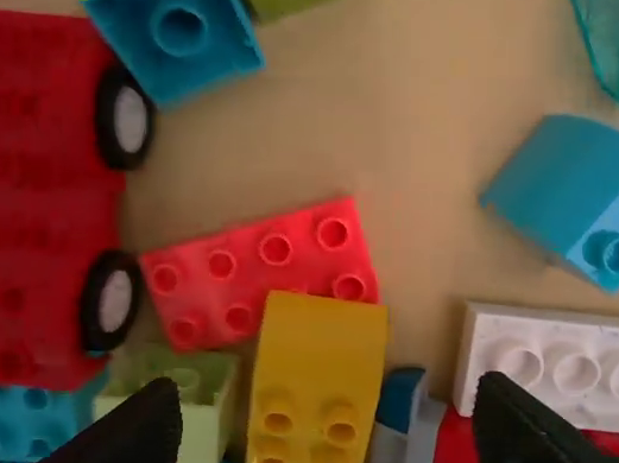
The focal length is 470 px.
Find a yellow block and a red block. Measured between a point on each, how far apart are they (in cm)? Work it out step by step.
Yellow block: pixel (319, 373), depth: about 11.6 cm
Red block: pixel (263, 266), depth: about 13.0 cm
Offset in the image plane: about 3.0 cm
Depth offset = 13.0 - 11.6 = 1.4 cm
Straight-line distance = sqrt(offset in the image plane^2 + depth offset^2) = sqrt(3.0^2 + 1.4^2) = 3.3 cm
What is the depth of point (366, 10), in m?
0.127
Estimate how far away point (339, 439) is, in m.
0.119
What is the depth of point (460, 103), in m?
0.131
